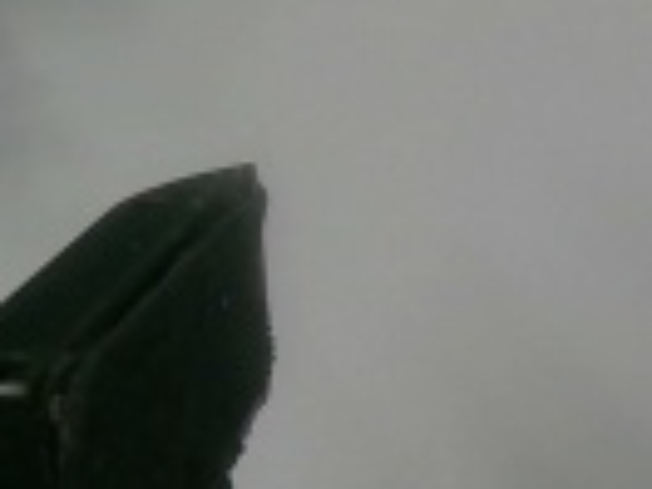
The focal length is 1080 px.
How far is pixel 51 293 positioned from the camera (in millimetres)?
79

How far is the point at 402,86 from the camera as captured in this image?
0.272 m

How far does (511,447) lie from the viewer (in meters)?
0.203

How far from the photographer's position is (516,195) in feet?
0.785

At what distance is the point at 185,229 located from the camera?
8.6 centimetres

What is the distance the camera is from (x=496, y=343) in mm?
218

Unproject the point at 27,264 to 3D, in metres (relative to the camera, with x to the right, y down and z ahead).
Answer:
(-0.067, 0.004, 0.275)

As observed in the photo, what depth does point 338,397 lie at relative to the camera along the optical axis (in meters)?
0.223

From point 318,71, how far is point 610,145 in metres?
0.084

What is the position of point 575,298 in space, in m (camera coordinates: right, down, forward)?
(0.051, 0.011, 0.217)

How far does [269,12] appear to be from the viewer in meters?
0.308

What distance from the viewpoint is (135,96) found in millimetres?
302

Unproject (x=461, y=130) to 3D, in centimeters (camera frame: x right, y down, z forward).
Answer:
(3.3, -2.7, 25.6)
